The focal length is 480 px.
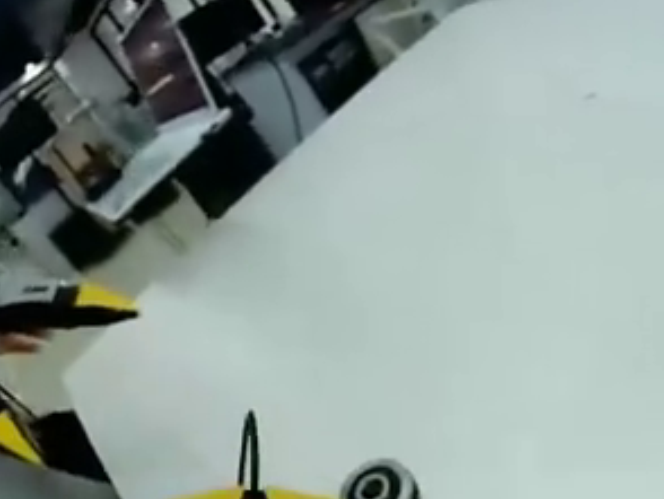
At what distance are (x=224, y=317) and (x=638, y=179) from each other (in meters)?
0.412

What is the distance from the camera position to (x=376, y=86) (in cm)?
84.8

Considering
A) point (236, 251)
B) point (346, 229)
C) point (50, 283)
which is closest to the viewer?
point (50, 283)

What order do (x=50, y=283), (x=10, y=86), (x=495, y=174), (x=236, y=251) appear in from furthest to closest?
1. (x=10, y=86)
2. (x=236, y=251)
3. (x=495, y=174)
4. (x=50, y=283)

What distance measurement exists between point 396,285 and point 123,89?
5759 millimetres

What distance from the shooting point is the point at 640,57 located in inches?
18.25

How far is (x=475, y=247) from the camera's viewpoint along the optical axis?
0.377 meters

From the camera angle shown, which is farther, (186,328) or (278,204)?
(278,204)

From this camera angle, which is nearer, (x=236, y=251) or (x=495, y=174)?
(x=495, y=174)

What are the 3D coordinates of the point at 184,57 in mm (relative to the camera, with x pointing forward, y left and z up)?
(689, 227, 308)

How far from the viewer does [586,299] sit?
0.281 meters

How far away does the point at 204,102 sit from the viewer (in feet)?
2.395

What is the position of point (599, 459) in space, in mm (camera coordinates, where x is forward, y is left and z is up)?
(198, -140, -104)

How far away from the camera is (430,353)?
315 millimetres

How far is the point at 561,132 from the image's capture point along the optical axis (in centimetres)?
43.8

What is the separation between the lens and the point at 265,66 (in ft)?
6.711

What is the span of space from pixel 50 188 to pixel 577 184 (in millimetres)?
4058

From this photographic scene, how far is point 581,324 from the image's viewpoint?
10.57 inches

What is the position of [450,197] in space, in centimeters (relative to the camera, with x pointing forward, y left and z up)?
(45.1, -11.5, 4.9)

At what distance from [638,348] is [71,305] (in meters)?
0.368

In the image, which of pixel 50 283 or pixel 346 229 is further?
pixel 346 229

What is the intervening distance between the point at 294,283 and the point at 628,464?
0.346 m

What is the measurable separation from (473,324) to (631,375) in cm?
11.9
